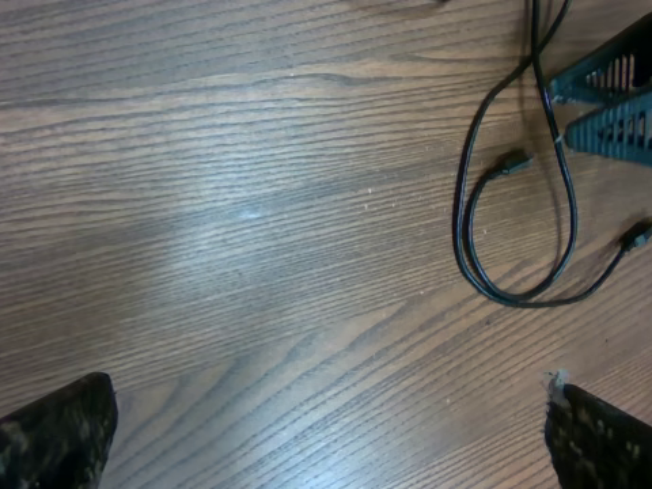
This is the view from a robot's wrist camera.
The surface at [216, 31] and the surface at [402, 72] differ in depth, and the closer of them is the surface at [216, 31].
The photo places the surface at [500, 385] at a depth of 13.2 in.
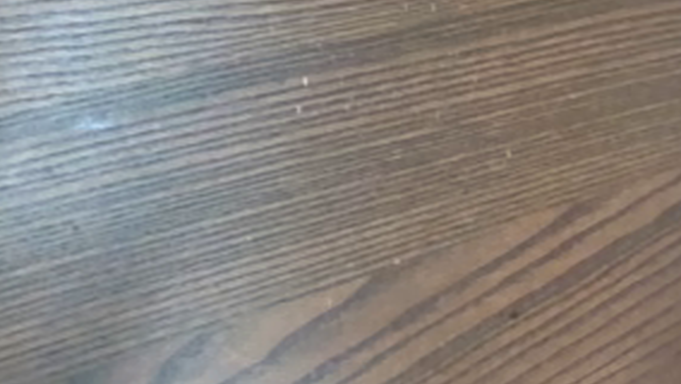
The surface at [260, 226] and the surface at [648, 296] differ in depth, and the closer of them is the surface at [260, 226].
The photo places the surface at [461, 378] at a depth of 13.1 in.
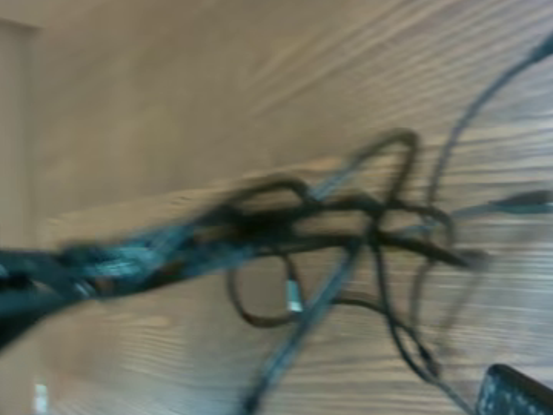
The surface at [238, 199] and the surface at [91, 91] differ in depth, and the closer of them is the surface at [238, 199].
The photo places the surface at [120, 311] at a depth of 28.9 in.
